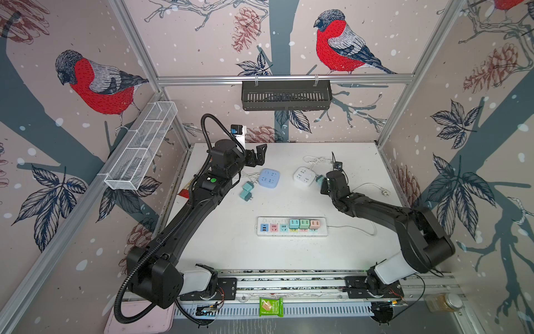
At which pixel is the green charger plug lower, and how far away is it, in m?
(304, 223), 0.834 m
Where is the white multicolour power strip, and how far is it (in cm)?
(279, 226), 87.6 cm
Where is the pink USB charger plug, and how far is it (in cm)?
(314, 224), 83.3 cm
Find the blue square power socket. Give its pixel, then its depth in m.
(269, 178), 1.042 m
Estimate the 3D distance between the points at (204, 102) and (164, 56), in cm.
25.9
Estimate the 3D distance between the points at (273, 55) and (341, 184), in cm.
63.1
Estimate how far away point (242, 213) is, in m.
0.951
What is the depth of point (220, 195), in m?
0.557
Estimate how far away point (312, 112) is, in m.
1.125
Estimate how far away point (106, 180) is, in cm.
63.6
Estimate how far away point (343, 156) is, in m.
1.173
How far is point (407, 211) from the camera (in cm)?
50.6
